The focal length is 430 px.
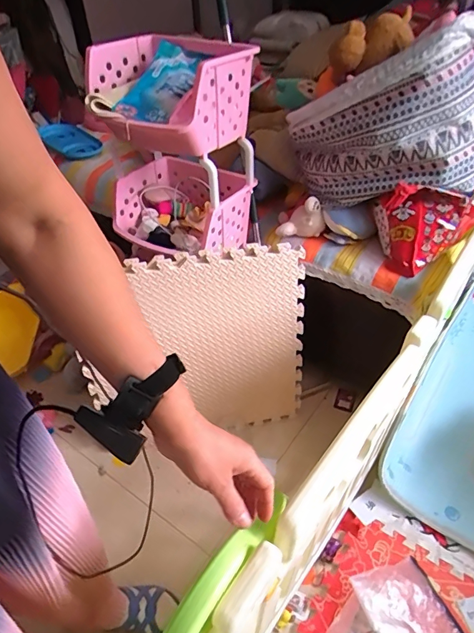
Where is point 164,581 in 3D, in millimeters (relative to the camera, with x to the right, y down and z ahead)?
(-178, 650, 1046)

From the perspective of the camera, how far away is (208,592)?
54.9 cm

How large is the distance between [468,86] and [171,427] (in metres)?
1.053

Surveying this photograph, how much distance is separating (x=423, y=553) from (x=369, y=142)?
101.9 centimetres

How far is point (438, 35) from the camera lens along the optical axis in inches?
37.39

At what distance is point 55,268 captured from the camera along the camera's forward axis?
1.170 feet

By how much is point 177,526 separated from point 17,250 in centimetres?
104.1

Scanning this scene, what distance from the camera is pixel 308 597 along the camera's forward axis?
1023mm

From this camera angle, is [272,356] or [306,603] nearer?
[306,603]

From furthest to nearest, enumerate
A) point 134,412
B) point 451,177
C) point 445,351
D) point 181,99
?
point 445,351 > point 451,177 > point 181,99 > point 134,412

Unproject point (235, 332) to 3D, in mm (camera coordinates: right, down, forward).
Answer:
(-5, 46, 1215)

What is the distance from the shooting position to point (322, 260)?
121.7cm

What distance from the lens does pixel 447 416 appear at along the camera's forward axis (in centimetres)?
137.8

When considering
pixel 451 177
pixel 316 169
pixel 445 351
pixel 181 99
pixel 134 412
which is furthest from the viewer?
pixel 445 351

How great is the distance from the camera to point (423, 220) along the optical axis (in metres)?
1.086

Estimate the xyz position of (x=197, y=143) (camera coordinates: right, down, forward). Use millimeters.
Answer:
(-86, -376, 958)

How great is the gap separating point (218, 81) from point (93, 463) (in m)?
1.098

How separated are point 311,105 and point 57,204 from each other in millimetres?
889

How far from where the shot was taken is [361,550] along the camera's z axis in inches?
42.72

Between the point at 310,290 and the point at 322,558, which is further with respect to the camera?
the point at 310,290

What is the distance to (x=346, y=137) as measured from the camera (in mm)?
1052

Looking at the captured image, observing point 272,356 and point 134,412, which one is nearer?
point 134,412

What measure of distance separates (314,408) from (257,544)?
91.3cm
